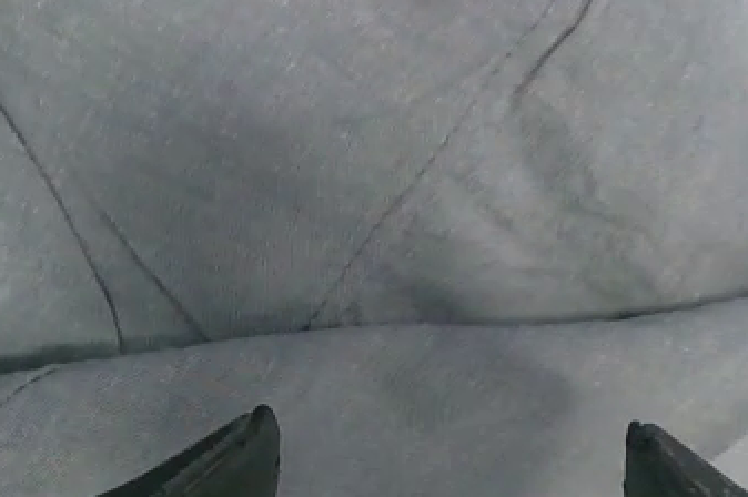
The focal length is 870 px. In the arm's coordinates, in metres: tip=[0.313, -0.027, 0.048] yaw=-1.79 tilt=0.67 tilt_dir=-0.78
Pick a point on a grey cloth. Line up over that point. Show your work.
Grey cloth: pixel (465, 129)
Spot straight below the gripper: (385, 362)
Gap right in the image: about 0.017 m
Gap up in the image: about 0.048 m
Image right, in the arm's axes = (cos(yaw), sin(yaw)) = (cos(-1.79), sin(-1.79)) = (-0.217, -0.976)
Image up, in the arm's axes = (-sin(yaw), cos(yaw)) = (0.976, -0.217)
Move = gap right * image right + gap up * image up = 0.017 * (-0.217, -0.976) + 0.048 * (0.976, -0.217) = (0.043, -0.027) m
Target = tip + move = (0.313, -0.027) + (0.043, -0.027) = (0.356, -0.054) m
Length of the move = sqrt(0.043^2 + (-0.027)^2) = 0.051 m
Lined up before the move (within 0.02 m)? 0.051 >= 0.02, so no
